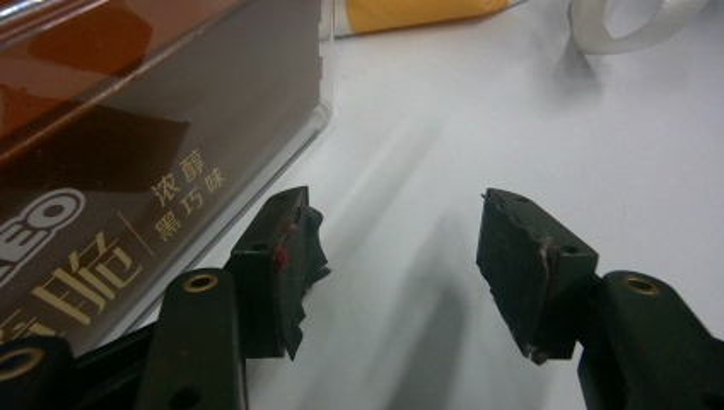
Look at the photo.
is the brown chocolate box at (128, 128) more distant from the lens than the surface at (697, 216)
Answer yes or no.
No.

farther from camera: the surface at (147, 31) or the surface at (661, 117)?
The surface at (661, 117).

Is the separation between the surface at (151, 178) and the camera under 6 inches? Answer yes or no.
Yes.

